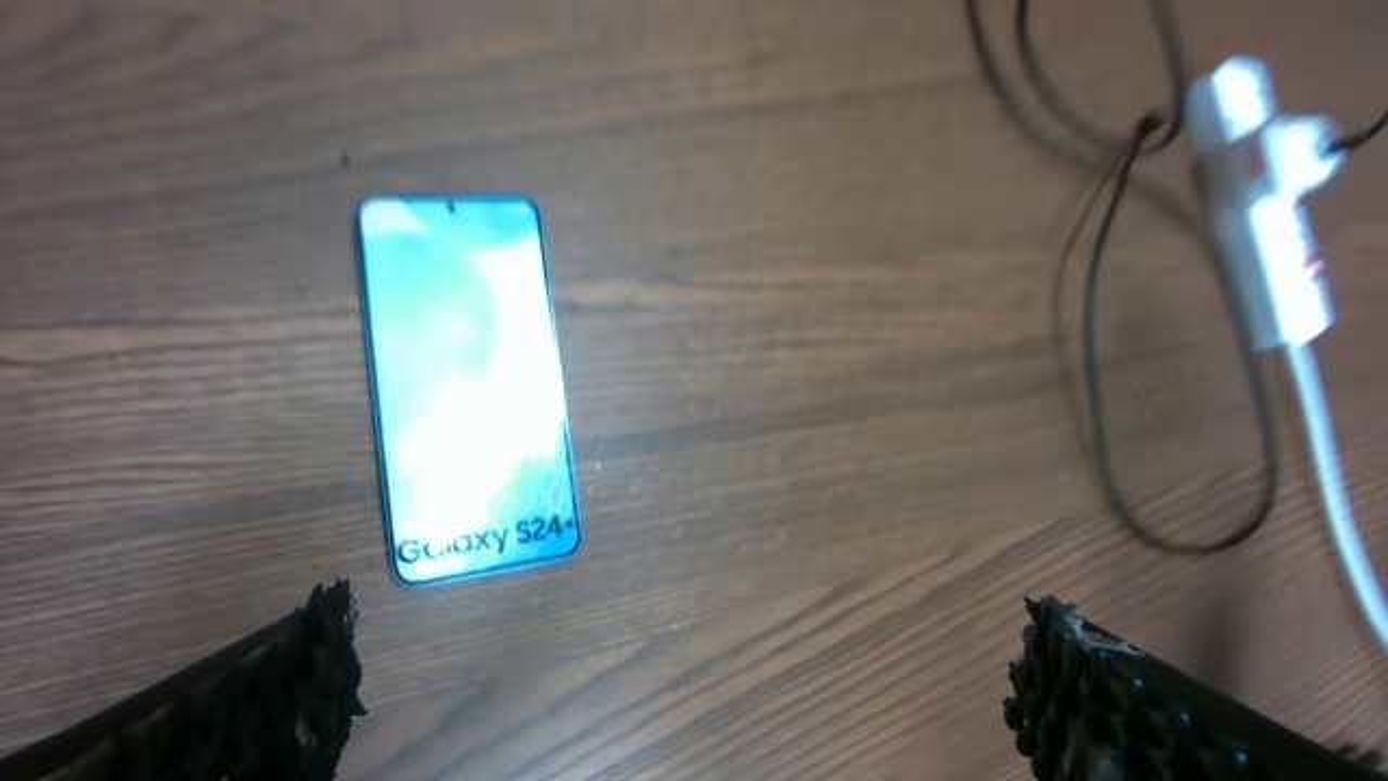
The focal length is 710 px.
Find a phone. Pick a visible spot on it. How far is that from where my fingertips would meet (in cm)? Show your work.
Where the fingertips would meet: at (689, 641), depth ≈ 9.5 cm
Phone: at (480, 484), depth ≈ 28.7 cm
Ahead = object depth − fingertip depth = 28.7 − 9.5 = 19.2 cm
Right of the fingertips ≈ -8.7 cm
Down from the fingertips ≈ 0.4 cm
Straight-line distance = √(ahead² + right² + down²) = √(19.2² + (-8.7)² + 0.4²) = 21.1 cm
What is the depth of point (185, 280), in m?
0.264
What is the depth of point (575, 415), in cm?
31.4
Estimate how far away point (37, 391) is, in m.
0.243
